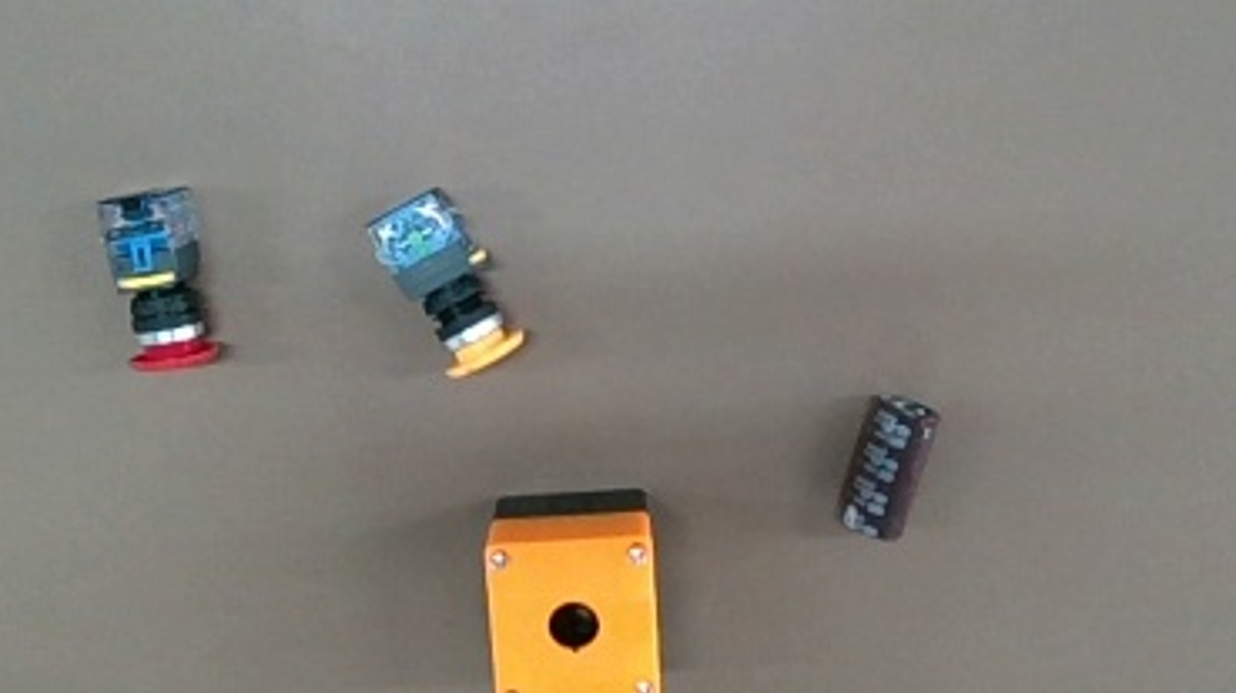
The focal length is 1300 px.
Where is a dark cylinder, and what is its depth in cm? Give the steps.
Location: (889, 467)
Edge pixels: (864, 537), (907, 399)
Apparent size = √((907 − 864)² + (537 − 399)²) = 145 px
Actual size ≈ 6.7 cm
Depth = focal length × actual size / apparent size = 1300 × 6.7 / 145 = 60.1 cm
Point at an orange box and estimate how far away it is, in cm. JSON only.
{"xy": [574, 607], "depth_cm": 57.2}
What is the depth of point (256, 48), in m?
0.570
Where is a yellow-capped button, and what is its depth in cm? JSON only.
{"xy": [443, 276], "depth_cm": 56.8}
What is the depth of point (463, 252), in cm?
56.7
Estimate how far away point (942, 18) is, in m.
0.575
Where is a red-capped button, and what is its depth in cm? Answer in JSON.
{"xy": [155, 282], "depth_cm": 55.6}
